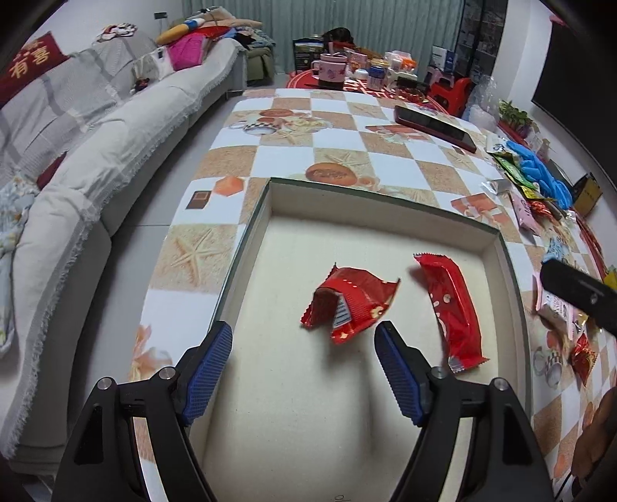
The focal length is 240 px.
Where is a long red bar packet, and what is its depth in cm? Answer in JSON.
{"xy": [452, 309], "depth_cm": 13.8}
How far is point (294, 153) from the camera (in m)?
0.248
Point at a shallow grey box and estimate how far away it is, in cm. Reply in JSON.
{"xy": [386, 200], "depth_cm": 16.8}
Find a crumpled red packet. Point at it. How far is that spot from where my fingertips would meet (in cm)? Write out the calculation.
Where the fingertips would meet: at (302, 325), depth ≈ 13.1 cm
Crumpled red packet: at (349, 303), depth ≈ 11.1 cm
Forward = object depth - fingertip depth = 11.1 - 13.1 = -2.0 cm
Right of the fingertips ≈ 2.2 cm
Down from the fingertips ≈ -1.6 cm
Total distance = √(forward² + right² + down²) = √((-2.0)² + 2.2² + (-1.6)²) = 3.4 cm
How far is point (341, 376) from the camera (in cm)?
12.7
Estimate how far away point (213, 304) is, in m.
0.151
